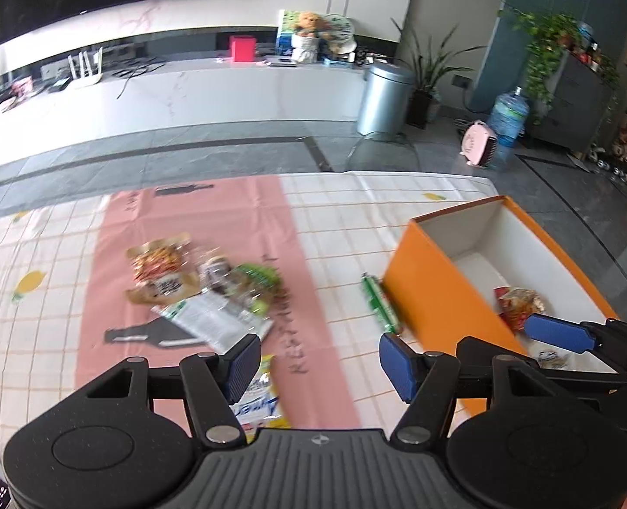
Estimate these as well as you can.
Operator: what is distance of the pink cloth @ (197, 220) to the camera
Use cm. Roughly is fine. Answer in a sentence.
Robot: Looking through the camera, the pink cloth @ (197, 220) is about 44 centimetres away.
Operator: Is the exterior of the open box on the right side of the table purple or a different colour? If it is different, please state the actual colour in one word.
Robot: Orange
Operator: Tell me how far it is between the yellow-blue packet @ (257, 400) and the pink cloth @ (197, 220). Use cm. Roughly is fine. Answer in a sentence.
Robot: The segment joining the yellow-blue packet @ (257, 400) and the pink cloth @ (197, 220) has a length of 27 centimetres.
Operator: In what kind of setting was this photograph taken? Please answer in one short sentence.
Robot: The photograph was taken in an indoor room with a grey tiled floor.
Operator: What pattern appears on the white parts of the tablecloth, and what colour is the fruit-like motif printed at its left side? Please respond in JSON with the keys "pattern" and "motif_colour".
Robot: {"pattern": "grid", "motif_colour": "yellow"}
